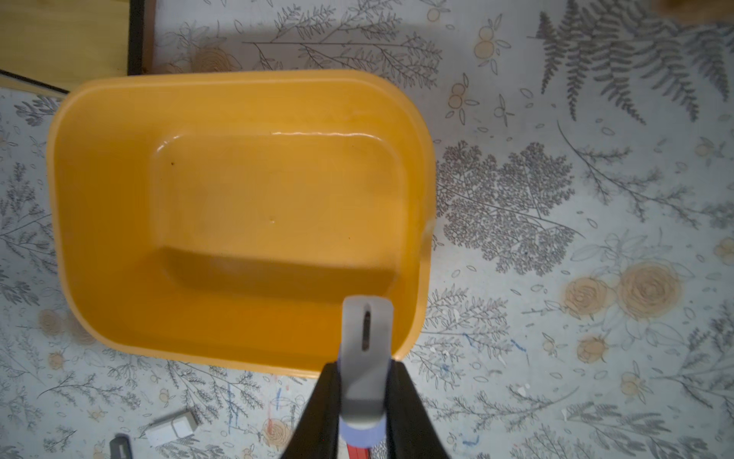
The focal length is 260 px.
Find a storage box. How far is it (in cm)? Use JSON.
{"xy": [100, 207], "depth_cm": 18.3}
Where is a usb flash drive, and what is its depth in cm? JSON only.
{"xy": [366, 337], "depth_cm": 8.6}
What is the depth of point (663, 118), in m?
0.172
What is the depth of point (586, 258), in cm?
18.8
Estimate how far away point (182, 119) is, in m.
0.198
